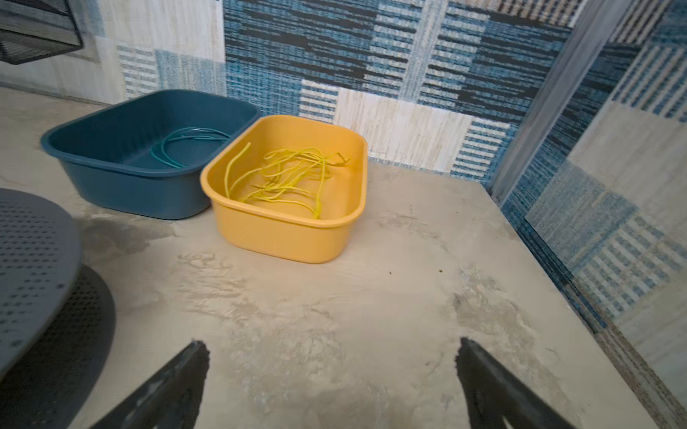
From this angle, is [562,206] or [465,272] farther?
[562,206]

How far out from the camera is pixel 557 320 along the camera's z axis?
28.3cm

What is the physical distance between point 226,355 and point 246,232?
9.8 cm

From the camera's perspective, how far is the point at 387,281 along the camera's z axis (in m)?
0.277

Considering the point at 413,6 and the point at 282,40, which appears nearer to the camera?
the point at 413,6

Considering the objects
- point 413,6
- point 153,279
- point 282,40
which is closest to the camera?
point 153,279

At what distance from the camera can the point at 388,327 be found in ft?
0.770

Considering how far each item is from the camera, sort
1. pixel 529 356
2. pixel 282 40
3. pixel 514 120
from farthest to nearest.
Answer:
pixel 514 120 > pixel 282 40 > pixel 529 356

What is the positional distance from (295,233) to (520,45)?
46.9 cm

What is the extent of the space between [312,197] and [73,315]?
25.4 cm

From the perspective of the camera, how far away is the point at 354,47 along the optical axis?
1.438 ft

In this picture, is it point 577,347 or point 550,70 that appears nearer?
point 577,347

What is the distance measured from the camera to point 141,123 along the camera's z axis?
0.357 m

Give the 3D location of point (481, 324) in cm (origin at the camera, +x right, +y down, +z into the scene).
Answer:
(13.4, 10.2, 25.9)

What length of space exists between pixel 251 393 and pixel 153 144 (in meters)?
0.373

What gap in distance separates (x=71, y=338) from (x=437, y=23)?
559mm

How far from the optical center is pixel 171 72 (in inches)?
18.36

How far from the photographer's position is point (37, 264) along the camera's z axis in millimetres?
142

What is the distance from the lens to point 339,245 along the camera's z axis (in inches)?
10.26

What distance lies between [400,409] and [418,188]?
329 millimetres

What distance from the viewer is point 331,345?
0.211 m

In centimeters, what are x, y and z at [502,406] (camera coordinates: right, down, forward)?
(4.4, 5.0, 7.4)

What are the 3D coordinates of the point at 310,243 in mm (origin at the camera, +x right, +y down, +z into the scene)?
(-32, 26, 242)
